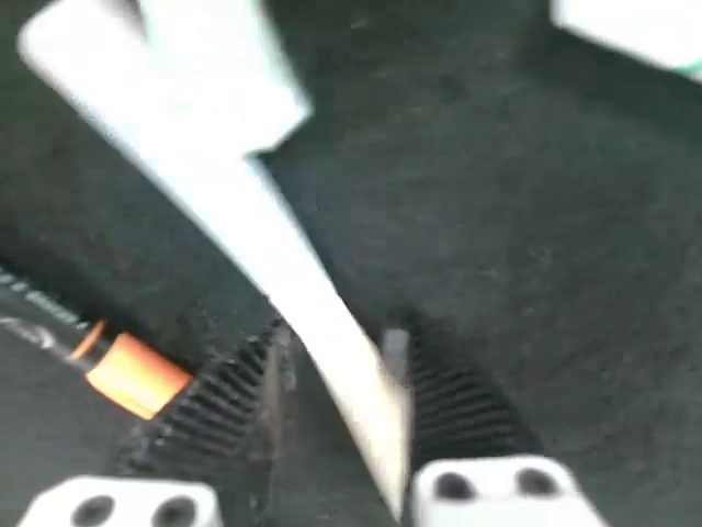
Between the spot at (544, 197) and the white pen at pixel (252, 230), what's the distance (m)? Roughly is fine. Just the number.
0.06
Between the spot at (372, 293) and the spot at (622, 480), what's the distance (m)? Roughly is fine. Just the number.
0.09
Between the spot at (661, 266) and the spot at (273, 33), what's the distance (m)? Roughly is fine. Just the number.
0.10
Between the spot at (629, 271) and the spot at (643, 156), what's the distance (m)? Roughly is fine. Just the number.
0.03
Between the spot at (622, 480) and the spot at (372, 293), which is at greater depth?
spot at (622, 480)
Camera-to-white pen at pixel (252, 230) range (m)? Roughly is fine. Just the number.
0.10
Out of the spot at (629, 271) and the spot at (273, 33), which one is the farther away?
spot at (629, 271)
